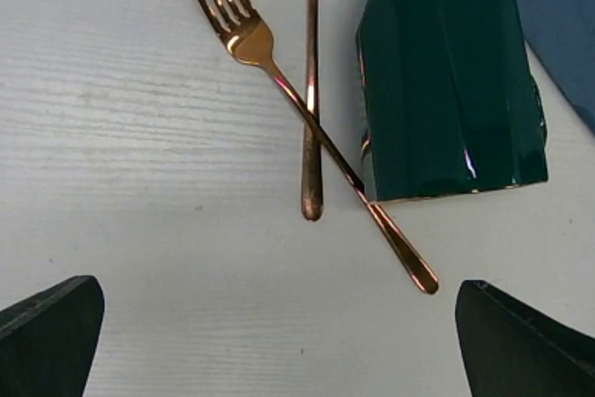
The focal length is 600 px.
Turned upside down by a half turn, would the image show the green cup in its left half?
Yes.
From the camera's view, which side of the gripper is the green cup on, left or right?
Right.
